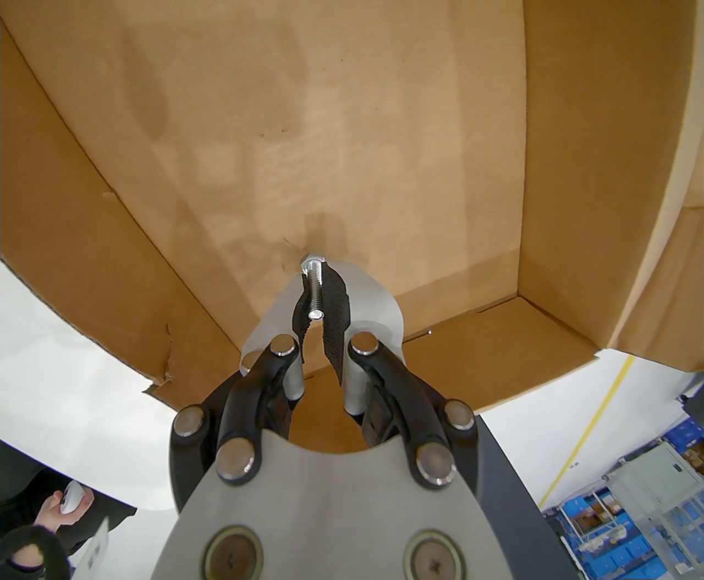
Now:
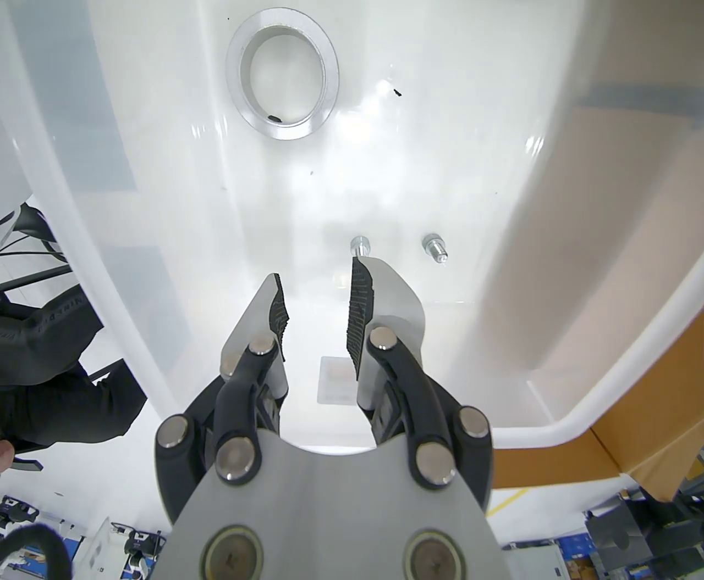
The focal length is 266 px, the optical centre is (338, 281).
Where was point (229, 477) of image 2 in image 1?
on the gripper
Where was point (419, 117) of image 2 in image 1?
out of view
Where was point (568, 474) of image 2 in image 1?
[491, 386]
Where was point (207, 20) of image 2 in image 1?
out of view
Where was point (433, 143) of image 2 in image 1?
out of view
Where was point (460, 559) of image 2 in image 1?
on the gripper
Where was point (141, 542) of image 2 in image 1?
out of view
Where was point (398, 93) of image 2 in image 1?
out of view
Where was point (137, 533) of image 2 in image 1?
out of view
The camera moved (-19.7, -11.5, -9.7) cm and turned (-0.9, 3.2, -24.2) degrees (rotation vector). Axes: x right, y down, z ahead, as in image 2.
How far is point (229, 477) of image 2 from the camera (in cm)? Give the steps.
Same point in image 1: it moves with the camera, so can't triangulate
Depth ≈ 5.3 cm
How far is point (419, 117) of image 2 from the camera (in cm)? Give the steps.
Same point in image 1: out of view, so can't triangulate
Depth ≈ 13.1 cm
